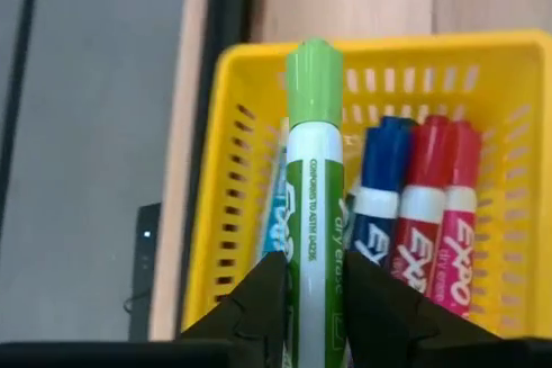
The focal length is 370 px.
Prompt: From which side should air be blown at the blue marker seen at (x=386, y=158) to move it away from the photo's middle, right or left?
Response: Left

Prompt: Suppose something hits the green cap seen at (x=316, y=60) on the side opposite the pink marker seen at (x=451, y=294). Does the green cap seen at (x=316, y=60) move right or left in the image?
Response: Right

